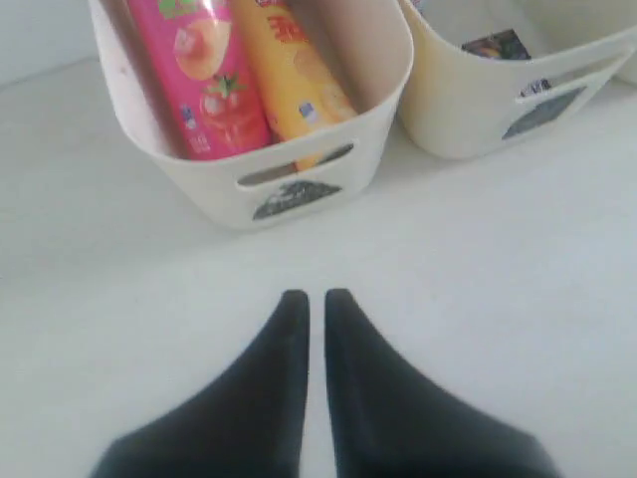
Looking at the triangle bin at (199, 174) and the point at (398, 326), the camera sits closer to the triangle bin at (199, 174).
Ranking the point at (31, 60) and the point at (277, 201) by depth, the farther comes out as the point at (31, 60).
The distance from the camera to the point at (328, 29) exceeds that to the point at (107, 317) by 6 centimetres.
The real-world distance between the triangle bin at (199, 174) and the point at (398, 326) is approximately 19 centimetres.
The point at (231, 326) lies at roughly 39 centimetres from the camera.
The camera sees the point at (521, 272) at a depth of 39 centimetres.
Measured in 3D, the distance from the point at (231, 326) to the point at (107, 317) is 10 centimetres.
